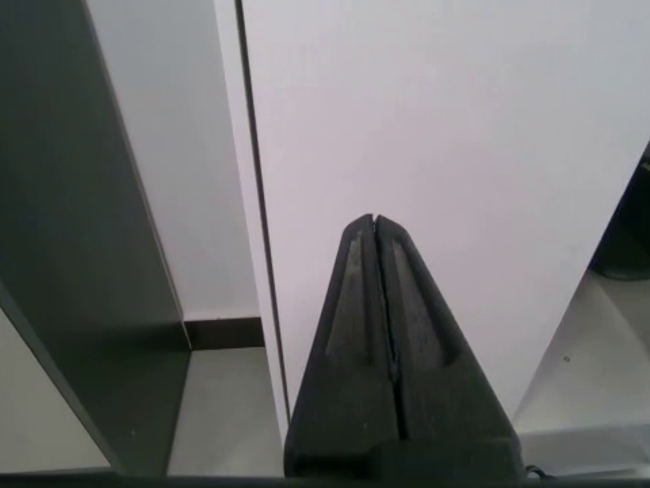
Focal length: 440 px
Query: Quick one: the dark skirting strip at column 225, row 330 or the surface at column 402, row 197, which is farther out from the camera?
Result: The dark skirting strip at column 225, row 330
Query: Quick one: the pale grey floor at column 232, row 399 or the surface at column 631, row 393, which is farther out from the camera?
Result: The pale grey floor at column 232, row 399
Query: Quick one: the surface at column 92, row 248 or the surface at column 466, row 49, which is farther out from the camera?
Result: The surface at column 92, row 248
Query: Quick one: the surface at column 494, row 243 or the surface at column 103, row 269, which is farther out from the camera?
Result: The surface at column 103, row 269
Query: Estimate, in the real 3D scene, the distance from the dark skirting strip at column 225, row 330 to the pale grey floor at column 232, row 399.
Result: 10.4 cm
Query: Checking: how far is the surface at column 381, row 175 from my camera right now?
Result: 25.8 cm
